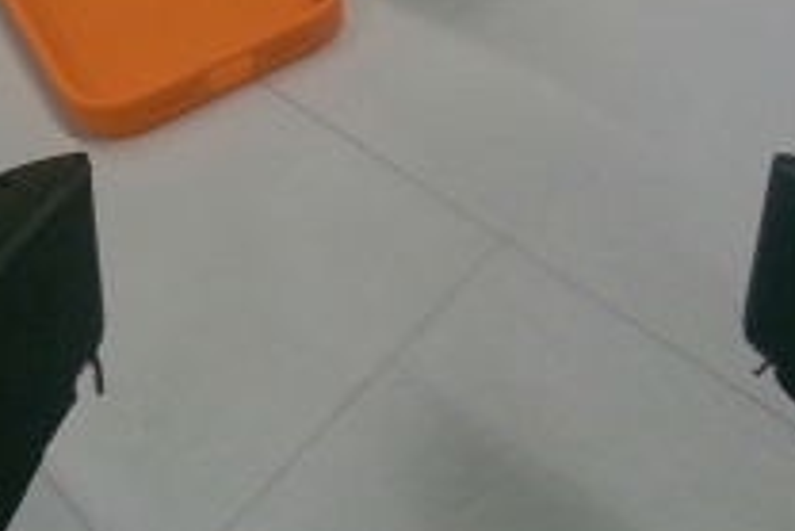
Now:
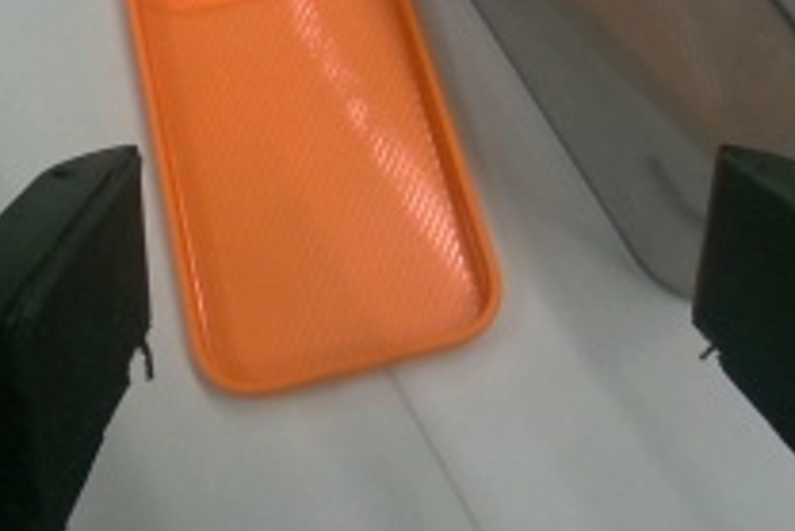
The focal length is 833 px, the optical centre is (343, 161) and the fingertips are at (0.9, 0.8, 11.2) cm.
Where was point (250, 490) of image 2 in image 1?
[149, 199]
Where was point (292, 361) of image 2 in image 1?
[150, 77]
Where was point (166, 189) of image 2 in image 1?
[14, 14]
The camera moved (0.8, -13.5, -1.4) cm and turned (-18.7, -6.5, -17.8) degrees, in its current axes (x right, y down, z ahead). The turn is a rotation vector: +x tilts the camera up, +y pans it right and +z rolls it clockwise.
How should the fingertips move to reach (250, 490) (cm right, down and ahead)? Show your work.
Match in image 1: (149, 199)
Lens distortion: small
Without the rotation = (149, 199) rotated by (18.7, 6.5, 17.8) degrees = (279, -123)
Parallax in y = -123 − 490 = -613 px
Pixels from centre = -123 − 161 = -284 px
Depth = (focal length × move down − pixels from centre × move ahead) / parallax = (833 × (-13.5) − (-284) × (-1.4)) / (-613) = (-11245.5 − 397.6) / (-613) = -11643.1 / (-613) = 19.0 cm
Right of the camera = (x − centre x) × depth / focal length = (250 − 343) × 19.0 / 833 = -2.1 cm
Down from the camera = (y − centre y) × depth / focal length = (490 − 161) × 19.0 / 833 = 7.5 cm
From the fingertips = (right, down, depth) − fingertips = (-2.1, 7.5, 19.0) − (0.9, 0.8, 11.2) = (-3.0, 6.7, 7.8) cm
If I closed now, would that point be between the fingertips? no
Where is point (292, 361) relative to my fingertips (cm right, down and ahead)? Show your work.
Match in image 1: (150, 77)
Lens distortion: small
Without the rotation = (150, 77) rotated by (18.7, 6.5, 17.8) degrees = (314, -256)
Parallax in y = -256 − 361 = -617 px
Pixels from centre = -256 − 161 = -417 px
Depth = (focal length × move down − pixels from centre × move ahead) / parallax = (833 × (-13.5) − (-417) × (-1.4)) / (-617) = (-11245.5 − 583.8) / (-617) = -11829.3 / (-617) = 19.2 cm
Right of the camera = (x − centre x) × depth / focal length = (292 − 343) × 19.2 / 833 = -1.2 cm
Down from the camera = (y − centre y) × depth / focal length = (361 − 161) × 19.2 / 833 = 4.6 cm
From the fingertips = (right, down, depth) − fingertips = (-1.2, 4.6, 19.2) − (0.9, 0.8, 11.2) = (-2.1, 3.8, 8.0) cm
If I closed now, would that point be between the fingertips? no
